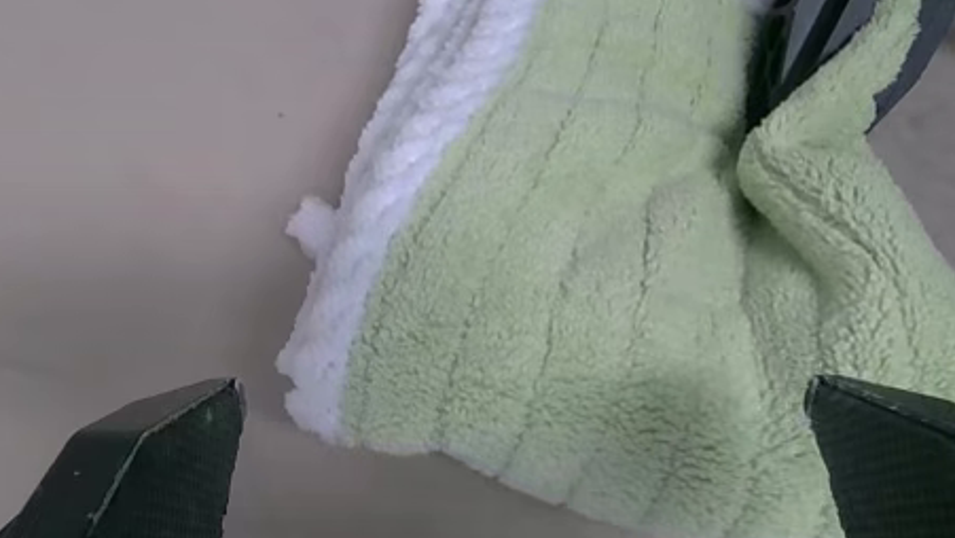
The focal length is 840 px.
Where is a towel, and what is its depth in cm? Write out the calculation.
Position in the image: (585, 289)
Opposite edges: (343, 194), (935, 248)
Size in pixels = sqrt((935 - 343)^2 + (248 - 194)^2) = 594 px
Real size: about 10.5 cm
Distance = focal length * real size / size in pixels = 840 * 10.5 / 594 = 14.8 cm
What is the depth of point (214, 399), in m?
0.10
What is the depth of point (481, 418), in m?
0.14
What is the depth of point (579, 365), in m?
0.14
